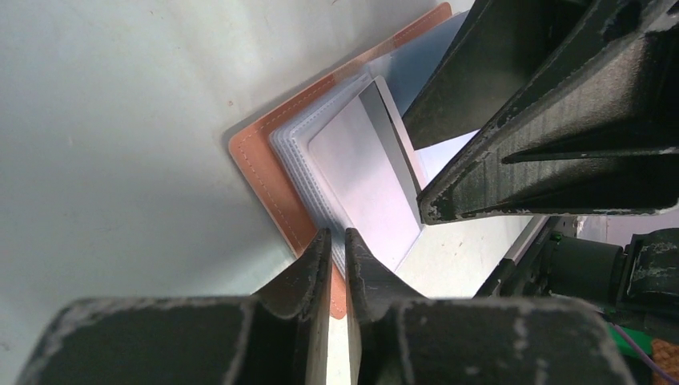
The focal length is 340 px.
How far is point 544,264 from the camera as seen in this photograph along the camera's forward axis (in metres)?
0.346

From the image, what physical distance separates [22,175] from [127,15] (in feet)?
0.176

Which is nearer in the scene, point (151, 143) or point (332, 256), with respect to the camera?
point (151, 143)

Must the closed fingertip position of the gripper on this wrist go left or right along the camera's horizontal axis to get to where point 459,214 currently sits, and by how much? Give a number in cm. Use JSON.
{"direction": "right", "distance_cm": 4.5}

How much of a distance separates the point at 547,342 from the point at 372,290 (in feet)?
0.170

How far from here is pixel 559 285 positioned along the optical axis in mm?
340

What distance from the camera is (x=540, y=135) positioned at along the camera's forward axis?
10.7cm

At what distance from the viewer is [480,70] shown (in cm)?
15.4

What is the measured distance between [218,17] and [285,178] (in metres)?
0.062

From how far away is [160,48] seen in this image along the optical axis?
0.355ft

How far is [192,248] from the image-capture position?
0.122 m

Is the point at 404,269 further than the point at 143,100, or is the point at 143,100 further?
the point at 404,269

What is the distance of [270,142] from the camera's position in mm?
131

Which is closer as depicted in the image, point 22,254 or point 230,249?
point 22,254

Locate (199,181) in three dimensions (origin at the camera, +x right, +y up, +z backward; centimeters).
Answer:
(-5.0, 0.4, -12.1)

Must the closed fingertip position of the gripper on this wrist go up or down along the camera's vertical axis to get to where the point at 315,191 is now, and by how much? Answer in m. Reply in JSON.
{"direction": "up", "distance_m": 0.019}

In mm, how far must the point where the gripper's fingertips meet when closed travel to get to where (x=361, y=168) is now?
31

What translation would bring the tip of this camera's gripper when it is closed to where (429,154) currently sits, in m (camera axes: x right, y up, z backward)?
(0.054, 0.041, -0.055)

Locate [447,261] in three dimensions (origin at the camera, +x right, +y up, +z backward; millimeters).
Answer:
(76, -48, -245)

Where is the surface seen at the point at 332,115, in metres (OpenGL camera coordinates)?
(-0.003, 0.032, -0.140)

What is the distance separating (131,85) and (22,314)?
7.0 centimetres

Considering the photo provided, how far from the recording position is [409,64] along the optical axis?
17.3 cm

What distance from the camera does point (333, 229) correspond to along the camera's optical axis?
147 mm

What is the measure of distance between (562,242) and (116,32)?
40.2 centimetres

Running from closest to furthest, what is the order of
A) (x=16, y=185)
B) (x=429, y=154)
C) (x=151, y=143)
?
(x=16, y=185) < (x=151, y=143) < (x=429, y=154)

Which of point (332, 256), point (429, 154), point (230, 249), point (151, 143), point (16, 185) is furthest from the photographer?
point (429, 154)

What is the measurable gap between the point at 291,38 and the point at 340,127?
0.135 feet
